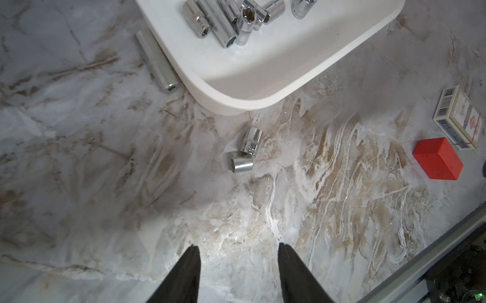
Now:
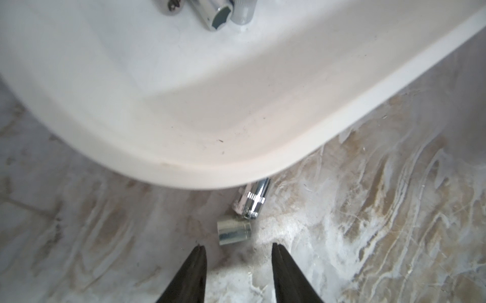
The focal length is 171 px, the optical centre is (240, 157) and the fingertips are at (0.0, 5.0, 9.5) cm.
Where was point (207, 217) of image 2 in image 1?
[224, 160]
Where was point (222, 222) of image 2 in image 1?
[236, 159]
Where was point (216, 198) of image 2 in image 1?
[229, 148]
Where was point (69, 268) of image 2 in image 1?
[139, 191]
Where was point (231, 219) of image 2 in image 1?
[241, 158]
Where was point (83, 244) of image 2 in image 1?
[148, 176]
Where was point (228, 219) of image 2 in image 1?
[239, 158]
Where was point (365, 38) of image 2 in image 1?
[310, 57]
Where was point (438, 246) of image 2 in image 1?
[361, 182]
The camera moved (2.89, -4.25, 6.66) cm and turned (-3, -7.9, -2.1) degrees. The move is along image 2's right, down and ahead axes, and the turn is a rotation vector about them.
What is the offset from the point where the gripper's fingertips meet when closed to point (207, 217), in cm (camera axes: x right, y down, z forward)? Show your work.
Same point in image 1: (224, 160)
Lens distortion: small
Without the rotation = (224, 160) rotated by (3, 7.9, 2.1) degrees = (248, 151)
Disparity in y = 151 − 217 = -66 px
Pixels from centre = 151 − 157 = -6 px
Depth = (focal length × move down − pixels from centre × move ahead) ÷ disparity = (171 × (-4.25) − (-6) × 6.66) ÷ (-66) = (-726.75 − (-39.96)) ÷ (-66) = -686.79 ÷ (-66) = 10.4 cm
Right of the camera ≈ -2.0 cm
Down from the camera ≈ 3.4 cm
From the fingertips = (right, down, depth) − fingertips = (-2.0, 3.4, 10.4) − (0.0, 5.0, 9.5) = (-2.0, -1.6, 0.9) cm
If I closed now, would that point be between the fingertips? no
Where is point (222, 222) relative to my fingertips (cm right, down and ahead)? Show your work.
Same point in image 1: (236, 159)
Lens distortion: small
Without the rotation = (236, 159) rotated by (3, 7.9, 2.1) degrees = (260, 150)
Disparity in y = 150 − 222 = -72 px
Pixels from centre = 150 − 157 = -7 px
Depth = (focal length × move down − pixels from centre × move ahead) ÷ disparity = (171 × (-4.25) − (-7) × 6.66) ÷ (-72) = (-726.75 − (-46.62)) ÷ (-72) = -680.13 ÷ (-72) = 9.4 cm
Right of the camera ≈ -1.0 cm
Down from the camera ≈ 3.4 cm
From the fingertips = (right, down, depth) − fingertips = (-1.0, 3.4, 9.4) − (0.0, 5.0, 9.5) = (-1.0, -1.6, -0.1) cm
If I closed now, would that point be between the fingertips? maybe
